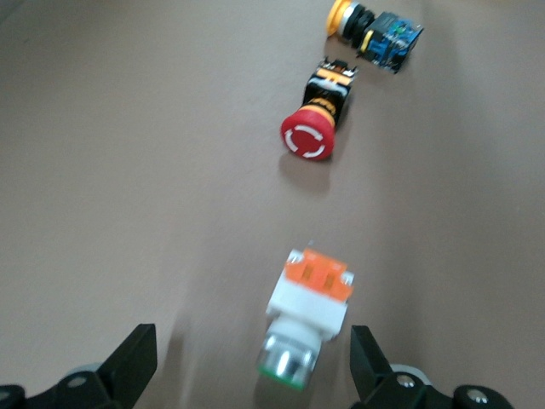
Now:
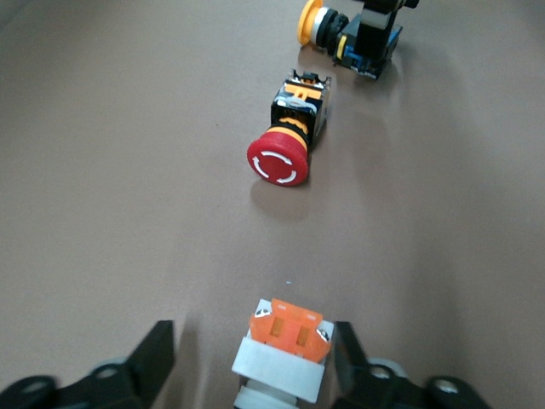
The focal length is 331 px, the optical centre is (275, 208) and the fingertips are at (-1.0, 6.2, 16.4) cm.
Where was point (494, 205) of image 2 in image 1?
[490, 193]
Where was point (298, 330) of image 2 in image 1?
[325, 275]
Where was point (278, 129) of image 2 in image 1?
[311, 107]
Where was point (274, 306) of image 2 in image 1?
[306, 254]
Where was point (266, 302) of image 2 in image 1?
[298, 252]
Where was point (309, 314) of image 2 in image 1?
[335, 263]
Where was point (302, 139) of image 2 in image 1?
[331, 118]
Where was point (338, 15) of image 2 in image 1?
[366, 11]
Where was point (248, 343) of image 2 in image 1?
[281, 284]
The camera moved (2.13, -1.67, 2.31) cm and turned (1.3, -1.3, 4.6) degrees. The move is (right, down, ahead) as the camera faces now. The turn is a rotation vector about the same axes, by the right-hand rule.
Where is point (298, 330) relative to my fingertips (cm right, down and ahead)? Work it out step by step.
Same point in image 1: (325, 275)
Lens distortion: small
Without the rotation = (325, 275) rotated by (-1.3, 1.3, -4.6) degrees = (339, 279)
Parallax in y = 279 - 330 = -51 px
Pixels from centre = 279 - 208 = 71 px
Depth = (focal length * move down - pixels from centre * move ahead) / parallax = (331 * (-1.67) - 71 * 2.31) / (-51) = (-552.77 - 164.01) / (-51) = -716.78 / (-51) = 14.1 cm
Right of the camera = (x - centre x) * depth / focal length = (298 - 275) * 14.1 / 331 = 1.0 cm
Down from the camera = (y - centre y) * depth / focal length = (330 - 208) * 14.1 / 331 = 5.2 cm
Offset = (right, down, depth) - fingertips = (1.0, 5.2, 14.1) - (-1.0, 6.2, 16.4) = (2.0, -1.0, -2.3) cm
Would closing now pinch that exact spot? maybe
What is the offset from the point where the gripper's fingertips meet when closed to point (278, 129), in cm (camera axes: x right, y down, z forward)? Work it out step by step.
Same point in image 1: (311, 107)
Lens distortion: small
Without the rotation = (311, 107) rotated by (-1.3, 1.3, -4.6) degrees = (310, 112)
Parallax in x = 310 - 278 = 32 px
Pixels from centre = 310 - 275 = 35 px
Depth = (focal length * move right - pixels from centre * move ahead) / parallax = (331 * 2.13 - 35 * 2.31) / 32 = (705.03 - 80.85) / 32 = 624.18 / 32 = 19.5 cm
Right of the camera = (x - centre x) * depth / focal length = (278 - 275) * 19.5 / 331 = 0.2 cm
Down from the camera = (y - centre y) * depth / focal length = (129 - 208) * 19.5 / 331 = -4.7 cm
Offset = (right, down, depth) - fingertips = (0.2, -4.7, 19.5) - (-1.0, 6.2, 16.4) = (1.2, -10.9, 3.1) cm
Would closing now pinch that exact spot? no
